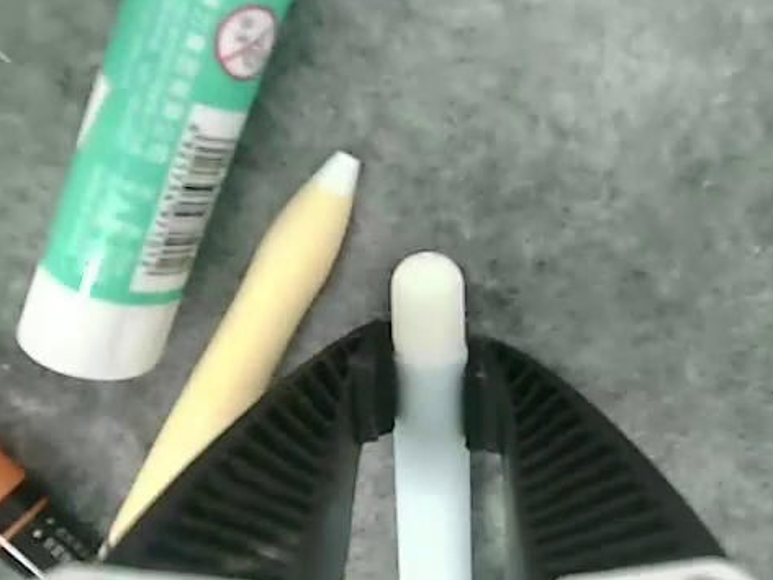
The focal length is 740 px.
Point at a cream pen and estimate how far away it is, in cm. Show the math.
Position in the image: (259, 333)
Edge pixels: (211, 340), (272, 372)
Size in pixels = sqrt((272 - 211)^2 + (372 - 340)^2) = 69 px
Physical size ≈ 1.0 cm
Distance from the camera = focal length * physical size / size in pixels = 740 * 1.0 / 69 = 10.7 cm
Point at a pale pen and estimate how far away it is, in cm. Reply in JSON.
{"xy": [429, 315], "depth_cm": 10.8}
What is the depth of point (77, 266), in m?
0.098
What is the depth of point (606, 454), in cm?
9.6
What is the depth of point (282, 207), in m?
0.113
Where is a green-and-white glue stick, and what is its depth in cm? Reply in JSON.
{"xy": [194, 118], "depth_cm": 9.5}
